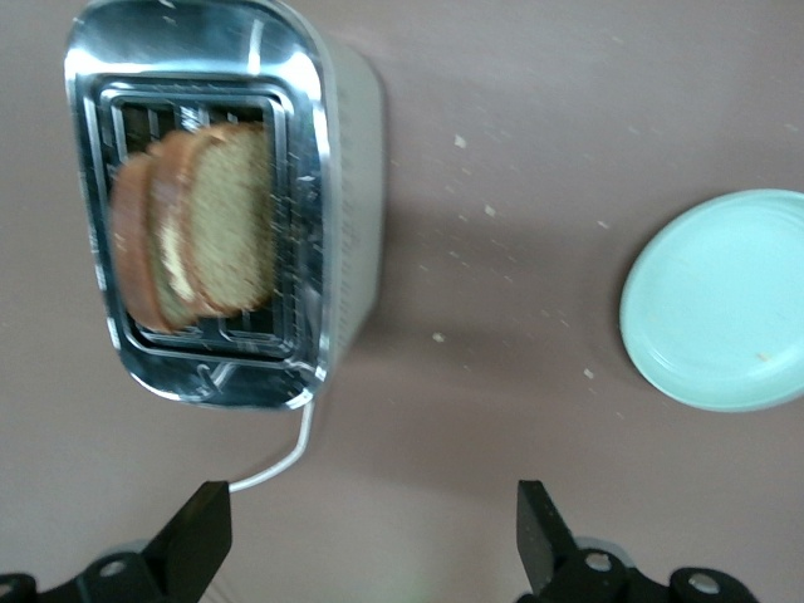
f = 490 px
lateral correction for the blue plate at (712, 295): right
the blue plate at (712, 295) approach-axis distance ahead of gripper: 10.6 inches
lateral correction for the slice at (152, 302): 5.1 inches left
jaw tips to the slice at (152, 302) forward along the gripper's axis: 4.3 inches
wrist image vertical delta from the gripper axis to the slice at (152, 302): 2.2 inches up
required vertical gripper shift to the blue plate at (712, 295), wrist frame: 1.9 inches up
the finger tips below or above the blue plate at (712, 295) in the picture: below
